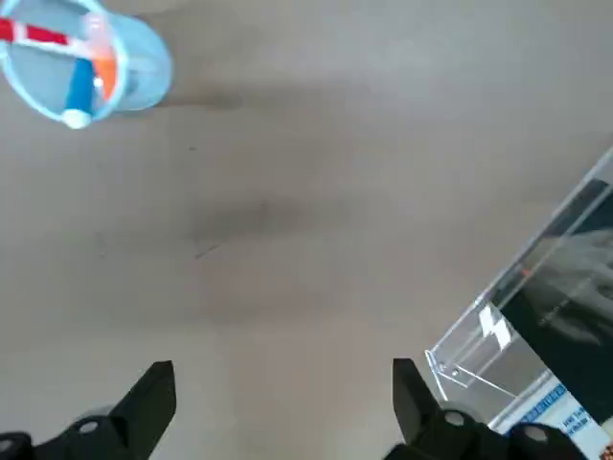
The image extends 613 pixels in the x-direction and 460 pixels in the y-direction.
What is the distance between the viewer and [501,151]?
0.36m

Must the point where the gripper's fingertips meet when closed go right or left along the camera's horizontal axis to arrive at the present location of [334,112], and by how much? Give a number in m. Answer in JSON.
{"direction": "right", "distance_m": 0.035}

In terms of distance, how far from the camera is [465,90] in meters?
0.34

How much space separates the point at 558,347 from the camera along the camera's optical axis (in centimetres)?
33.0

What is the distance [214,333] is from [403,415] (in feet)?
1.24

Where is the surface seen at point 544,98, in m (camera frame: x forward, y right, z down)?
(0.342, 0.220, -0.124)

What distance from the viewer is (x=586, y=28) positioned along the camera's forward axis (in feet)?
1.05

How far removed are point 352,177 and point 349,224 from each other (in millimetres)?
51

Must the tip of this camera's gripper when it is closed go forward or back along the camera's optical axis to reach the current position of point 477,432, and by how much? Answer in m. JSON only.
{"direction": "back", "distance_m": 0.065}

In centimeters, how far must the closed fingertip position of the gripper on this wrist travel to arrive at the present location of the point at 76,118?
22.9

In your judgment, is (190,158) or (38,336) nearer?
(190,158)

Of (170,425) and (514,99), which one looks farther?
(170,425)

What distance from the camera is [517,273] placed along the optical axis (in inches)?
15.66

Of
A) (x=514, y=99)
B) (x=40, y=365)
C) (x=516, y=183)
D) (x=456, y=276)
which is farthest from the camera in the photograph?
(x=40, y=365)

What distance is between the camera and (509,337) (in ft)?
1.44

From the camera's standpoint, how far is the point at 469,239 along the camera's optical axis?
15.67 inches

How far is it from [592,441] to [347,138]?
1.112 ft

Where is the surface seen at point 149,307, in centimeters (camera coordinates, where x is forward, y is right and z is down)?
(45.3, -19.4, 9.3)

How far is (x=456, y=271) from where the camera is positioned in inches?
16.27

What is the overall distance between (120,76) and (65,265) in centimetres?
27.9

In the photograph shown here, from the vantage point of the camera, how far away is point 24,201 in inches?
16.16

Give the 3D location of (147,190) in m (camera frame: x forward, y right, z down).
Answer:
(0.397, -0.172, -0.045)

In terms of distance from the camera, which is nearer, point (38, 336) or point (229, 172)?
point (229, 172)

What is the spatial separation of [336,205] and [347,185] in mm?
24

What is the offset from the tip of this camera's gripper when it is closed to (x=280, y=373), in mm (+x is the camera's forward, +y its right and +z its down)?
(325, -27, 129)

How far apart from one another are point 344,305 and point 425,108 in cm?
23.1

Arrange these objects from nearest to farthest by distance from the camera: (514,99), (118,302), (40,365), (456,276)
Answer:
(514,99) → (456,276) → (118,302) → (40,365)
